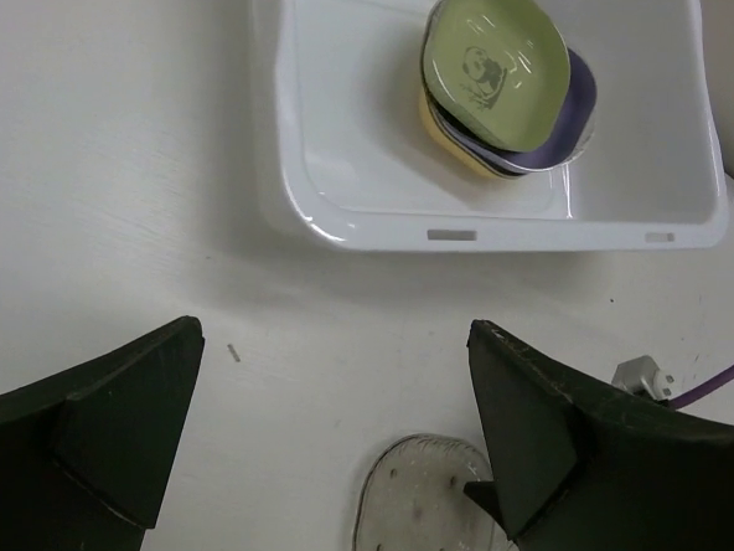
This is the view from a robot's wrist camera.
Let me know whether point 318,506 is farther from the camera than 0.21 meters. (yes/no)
Yes
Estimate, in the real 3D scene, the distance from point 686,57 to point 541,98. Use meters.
About 0.146 meters
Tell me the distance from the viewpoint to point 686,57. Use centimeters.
About 46.5 centimeters
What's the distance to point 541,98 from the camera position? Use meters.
About 0.454 meters
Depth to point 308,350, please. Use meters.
About 0.403 meters
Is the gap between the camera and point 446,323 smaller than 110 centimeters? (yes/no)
Yes
